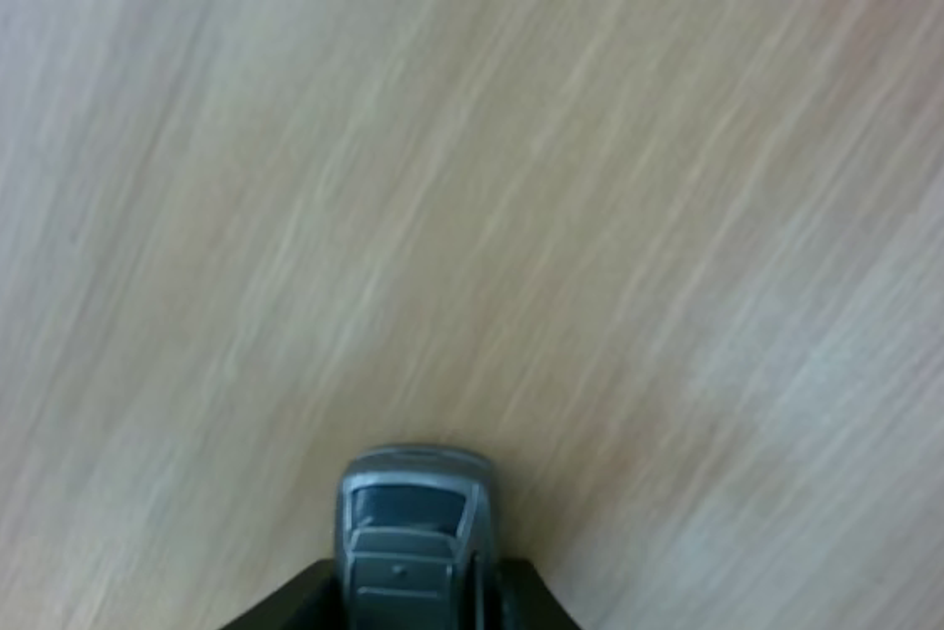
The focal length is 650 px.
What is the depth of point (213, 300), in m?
0.11
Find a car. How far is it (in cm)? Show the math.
Location: (417, 518)
Edges: (347, 624), (491, 624)
Size in pixels = 491 - 347 = 144 px
Physical size ≈ 2.3 cm
Depth = focal length × physical size / size in pixels = 650 × 2.3 / 144 = 10.4 cm
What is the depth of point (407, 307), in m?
0.11
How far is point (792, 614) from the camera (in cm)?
12.2
